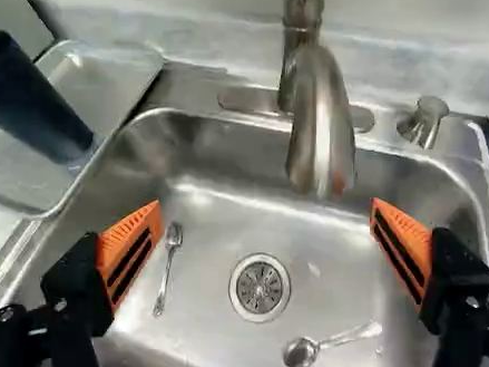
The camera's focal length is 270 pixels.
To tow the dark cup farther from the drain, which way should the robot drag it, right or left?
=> Left
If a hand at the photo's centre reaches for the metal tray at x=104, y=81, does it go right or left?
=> Left
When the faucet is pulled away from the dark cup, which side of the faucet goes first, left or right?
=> Right
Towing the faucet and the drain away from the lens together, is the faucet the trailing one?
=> Yes
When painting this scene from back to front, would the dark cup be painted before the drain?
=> No
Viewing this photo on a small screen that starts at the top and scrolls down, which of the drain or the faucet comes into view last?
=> The drain
